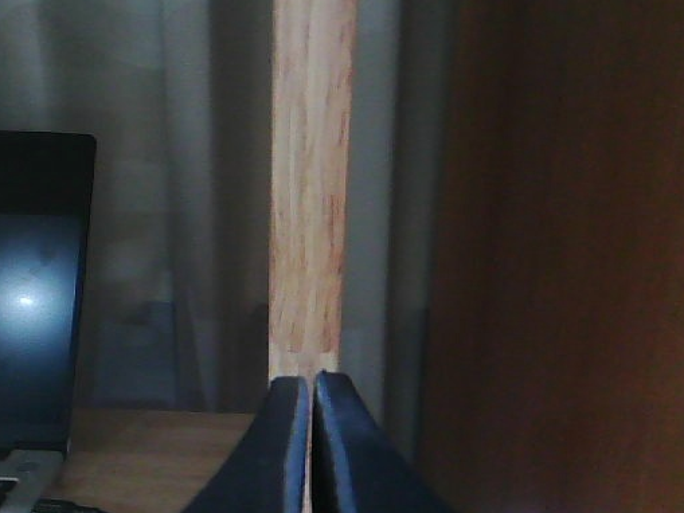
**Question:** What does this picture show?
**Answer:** It shows a gripper's dark fingers in front of a light wooden post, with part of a laptop on a wooden surface, grey curtains behind and a brown panel to the right.

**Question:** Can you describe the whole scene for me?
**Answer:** A dim indoor scene shows a pale wooden post standing upright in front of grey, sheer curtains, with a reddish-brown panel filling the right side. Part of an open laptop with a dark screen sits on a wooden surface at the left. Two dark gripper fingers reach up from the bottom of the view.

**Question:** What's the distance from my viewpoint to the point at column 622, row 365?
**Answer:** 36.4 centimeters

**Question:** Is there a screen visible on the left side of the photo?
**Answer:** Yes, part of a dark screen can be seen at the left edge.

